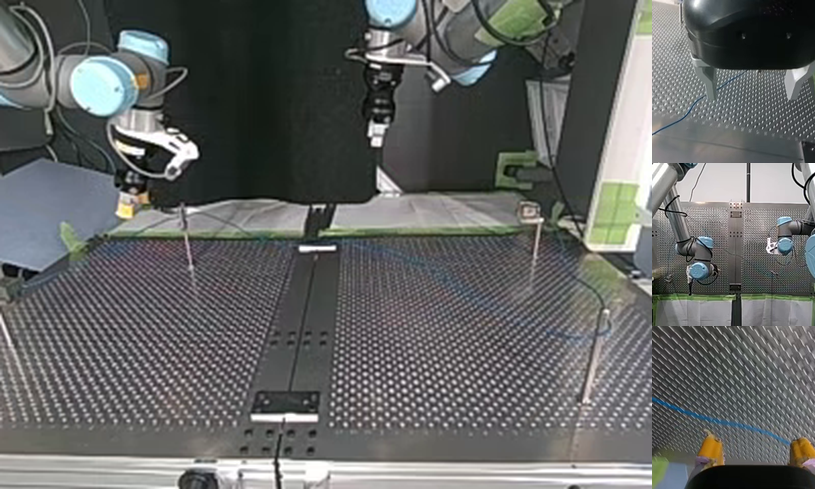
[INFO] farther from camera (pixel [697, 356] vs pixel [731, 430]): pixel [731, 430]
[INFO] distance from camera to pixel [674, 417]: 49.1 centimeters
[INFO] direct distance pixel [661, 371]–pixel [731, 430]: 19.3 centimeters
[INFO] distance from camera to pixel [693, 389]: 42.3 centimeters
